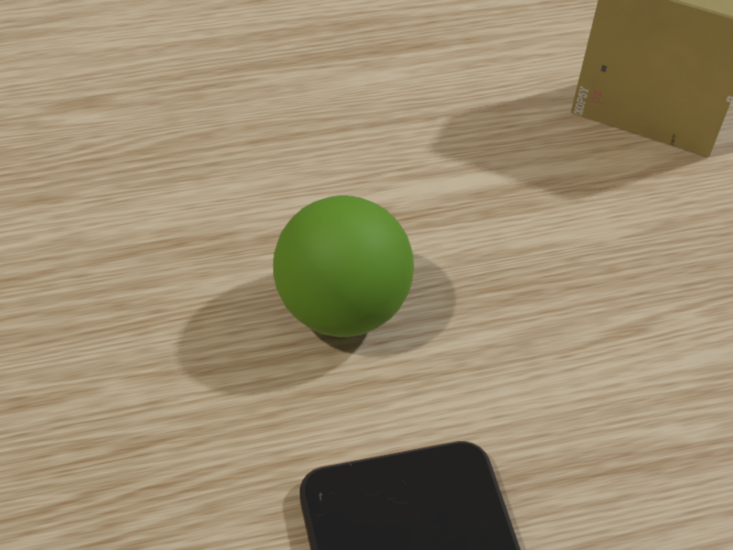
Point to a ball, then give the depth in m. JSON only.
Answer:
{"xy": [343, 266], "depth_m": 0.418}

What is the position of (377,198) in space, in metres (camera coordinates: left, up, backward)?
(-0.005, 0.035, -0.509)

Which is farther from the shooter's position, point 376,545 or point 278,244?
point 278,244

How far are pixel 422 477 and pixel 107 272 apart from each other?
0.543ft

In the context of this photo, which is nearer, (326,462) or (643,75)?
(326,462)

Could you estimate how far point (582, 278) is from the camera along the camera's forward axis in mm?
484

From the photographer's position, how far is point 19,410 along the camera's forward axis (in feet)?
1.416

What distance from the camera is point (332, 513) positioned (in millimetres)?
400

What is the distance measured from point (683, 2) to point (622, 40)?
0.035 meters

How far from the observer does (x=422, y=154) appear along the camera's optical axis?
0.528m

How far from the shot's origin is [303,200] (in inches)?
19.95

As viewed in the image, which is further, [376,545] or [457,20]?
[457,20]

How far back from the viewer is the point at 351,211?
0.428 m

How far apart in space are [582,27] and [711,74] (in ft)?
0.362

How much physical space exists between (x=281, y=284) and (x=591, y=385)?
13.2cm

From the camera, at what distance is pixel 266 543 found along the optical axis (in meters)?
0.401

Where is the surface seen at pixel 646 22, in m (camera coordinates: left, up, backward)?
(-0.125, 0.113, -0.495)

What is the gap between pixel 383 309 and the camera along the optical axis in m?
0.430
